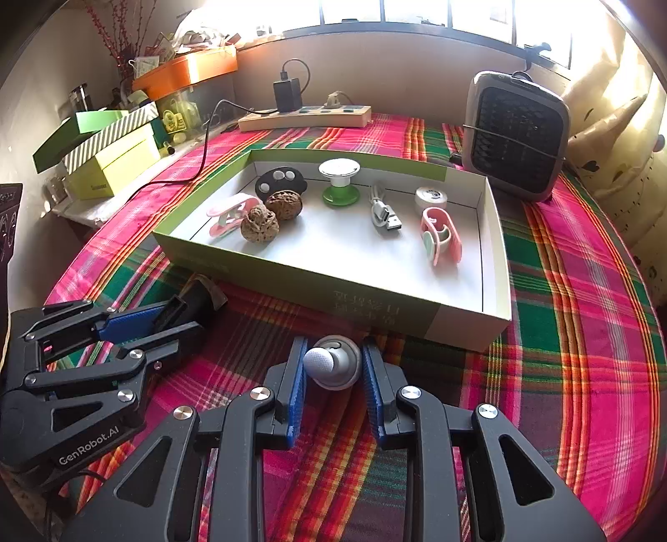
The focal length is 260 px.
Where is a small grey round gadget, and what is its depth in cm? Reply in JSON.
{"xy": [332, 362], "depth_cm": 9.7}
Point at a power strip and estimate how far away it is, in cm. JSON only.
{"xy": [311, 115], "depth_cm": 38.1}
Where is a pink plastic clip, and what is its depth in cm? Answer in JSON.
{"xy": [232, 209], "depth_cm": 19.5}
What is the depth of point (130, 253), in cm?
21.1
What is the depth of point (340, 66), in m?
0.421
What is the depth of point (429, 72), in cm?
36.6
